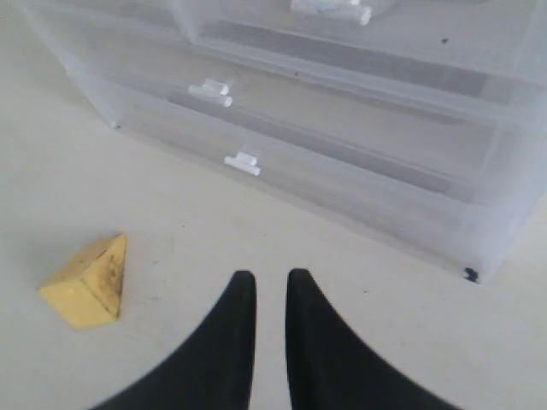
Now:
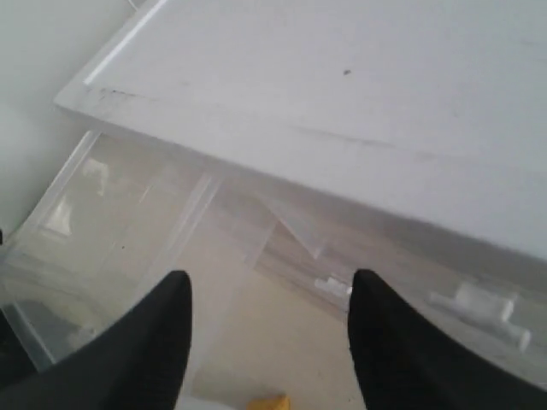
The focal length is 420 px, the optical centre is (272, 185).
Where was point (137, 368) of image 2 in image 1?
on the gripper
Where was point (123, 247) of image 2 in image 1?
out of view
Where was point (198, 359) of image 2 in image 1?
[32, 220]
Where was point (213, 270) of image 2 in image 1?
[50, 142]
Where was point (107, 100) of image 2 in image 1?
out of view
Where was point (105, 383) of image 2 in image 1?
on the gripper
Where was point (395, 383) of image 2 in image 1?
on the gripper
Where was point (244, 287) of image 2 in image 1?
[85, 154]
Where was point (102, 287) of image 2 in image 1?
out of view
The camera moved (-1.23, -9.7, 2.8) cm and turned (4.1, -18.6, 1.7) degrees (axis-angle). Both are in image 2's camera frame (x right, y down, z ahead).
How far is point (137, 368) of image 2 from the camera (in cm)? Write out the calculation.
Match in image 1: it moves with the camera, so can't triangulate
Depth by eye ~ 7.5 cm
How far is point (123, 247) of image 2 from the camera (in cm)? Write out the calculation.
Match in image 1: out of view, so can't triangulate
Depth by eye ~ 55.4 cm
